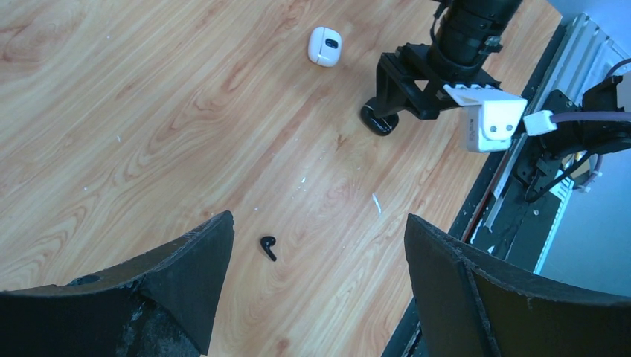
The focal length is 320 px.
gripper advance to level with the tiny black earbud (centimetres) = 10
the tiny black earbud offset left or right (centimetres; use signs: + is right) = -6
